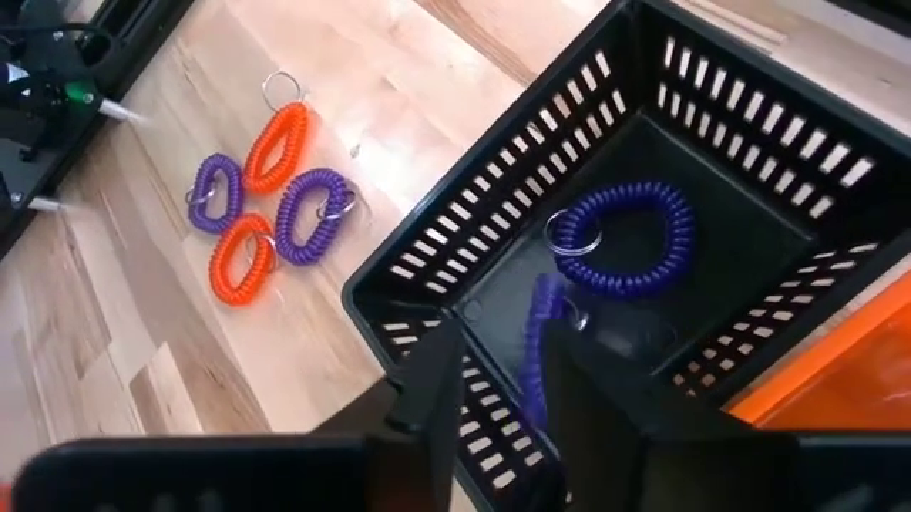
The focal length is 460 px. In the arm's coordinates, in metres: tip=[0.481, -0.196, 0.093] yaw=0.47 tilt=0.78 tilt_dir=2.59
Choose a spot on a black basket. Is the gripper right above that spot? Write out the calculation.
Black basket: pixel (470, 229)
Where the gripper would land: (594, 361)
Gap right in the picture ≈ -0.039 m
Gap up in the picture ≈ 0.053 m
Picture right, in the arm's axes = (cos(yaw), sin(yaw)) = (cos(0.47), sin(0.47)) = (0.892, 0.453)
Picture up, in the arm's axes = (-sin(yaw), cos(yaw)) = (-0.453, 0.892)
Move = gap right × picture right + gap up × picture up = -0.039 × (0.892, 0.453) + 0.053 × (-0.453, 0.892) = (-0.059, 0.030) m
Goal = tip + move = (0.481, -0.196) + (-0.059, 0.030) = (0.422, -0.166) m
Distance to move = √((-0.059)² + 0.030²) = 0.066 m
Lined up (within 0.02 m)? 0.066 ≥ 0.02, so no
